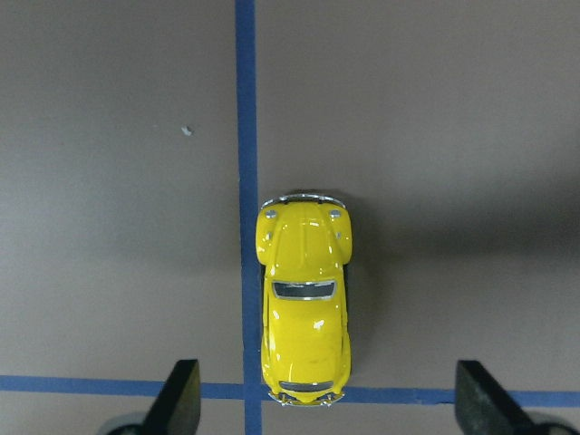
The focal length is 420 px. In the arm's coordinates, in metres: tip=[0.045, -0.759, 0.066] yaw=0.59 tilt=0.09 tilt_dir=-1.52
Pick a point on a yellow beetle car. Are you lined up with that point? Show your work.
Yellow beetle car: pixel (303, 228)
Spot straight below the gripper: (323, 331)
Offset right in the image ≈ -0.009 m
Offset up in the image ≈ 0.047 m
Image right, in the arm's axes = (cos(yaw), sin(yaw)) = (cos(0.59), sin(0.59)) = (0.831, 0.556)
Image up, in the arm's axes = (-sin(yaw), cos(yaw)) = (-0.556, 0.831)
Move = offset right * image right + offset up * image up = -0.009 * (0.831, 0.556) + 0.047 * (-0.556, 0.831) = (-0.034, 0.034) m
New position = tip + move = (0.045, -0.759) + (-0.034, 0.034) = (0.011, -0.725) m
Length of the move = sqrt((-0.034)^2 + 0.034^2) = 0.048 m
Lined up (within 0.02 m)? 0.048 >= 0.02, so no
